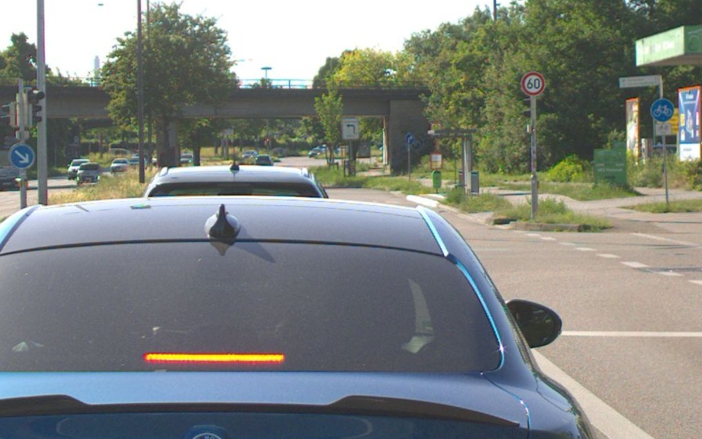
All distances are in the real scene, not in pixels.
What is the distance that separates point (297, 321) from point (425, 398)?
1.13ft

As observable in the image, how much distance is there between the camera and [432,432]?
4619 millimetres

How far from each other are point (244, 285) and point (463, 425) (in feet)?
1.93

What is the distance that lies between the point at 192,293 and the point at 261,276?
0.15 m

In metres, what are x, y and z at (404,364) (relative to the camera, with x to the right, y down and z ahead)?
(0.11, 0.30, 5.03)

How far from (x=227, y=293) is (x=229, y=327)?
0.62 feet

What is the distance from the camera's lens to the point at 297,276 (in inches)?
197

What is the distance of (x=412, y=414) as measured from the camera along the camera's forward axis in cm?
486

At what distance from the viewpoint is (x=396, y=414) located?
490 centimetres

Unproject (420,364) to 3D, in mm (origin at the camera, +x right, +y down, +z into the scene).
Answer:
(150, 309, 5110)

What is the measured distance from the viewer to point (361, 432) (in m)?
4.58

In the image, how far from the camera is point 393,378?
190 inches

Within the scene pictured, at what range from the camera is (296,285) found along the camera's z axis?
5126 millimetres

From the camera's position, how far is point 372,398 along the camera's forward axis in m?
4.90

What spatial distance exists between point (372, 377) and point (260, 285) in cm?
48

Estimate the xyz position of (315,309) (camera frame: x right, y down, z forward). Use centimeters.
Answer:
(-8, 19, 503)

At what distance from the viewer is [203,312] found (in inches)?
185
